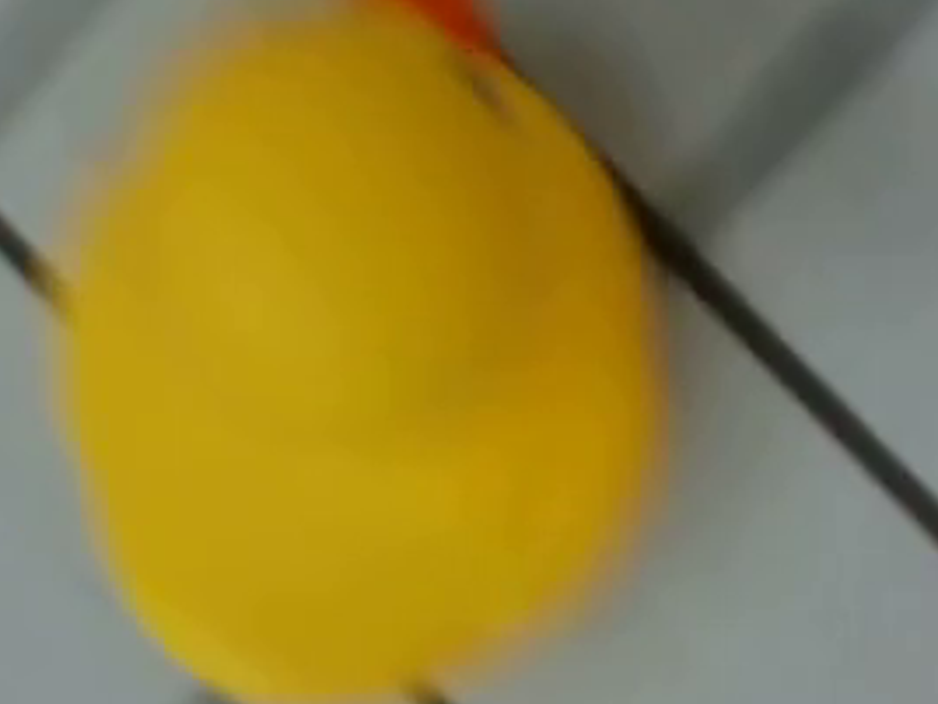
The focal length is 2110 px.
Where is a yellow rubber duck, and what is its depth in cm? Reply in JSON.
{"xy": [358, 355], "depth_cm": 14.0}
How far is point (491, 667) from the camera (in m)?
0.178
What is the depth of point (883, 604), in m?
0.169
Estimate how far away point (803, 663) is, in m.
0.170
